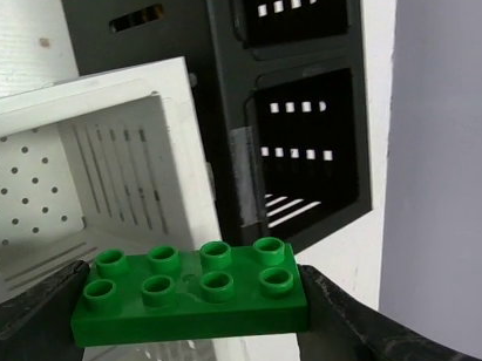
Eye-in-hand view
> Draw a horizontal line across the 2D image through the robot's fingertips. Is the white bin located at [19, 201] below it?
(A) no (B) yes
A
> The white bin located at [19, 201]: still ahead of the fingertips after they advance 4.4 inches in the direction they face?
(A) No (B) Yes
A
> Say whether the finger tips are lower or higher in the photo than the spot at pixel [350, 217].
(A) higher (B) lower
B
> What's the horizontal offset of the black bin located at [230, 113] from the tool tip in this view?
Right 0.5 inches
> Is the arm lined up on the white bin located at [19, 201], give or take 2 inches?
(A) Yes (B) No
B
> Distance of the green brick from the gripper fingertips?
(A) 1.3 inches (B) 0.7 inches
B
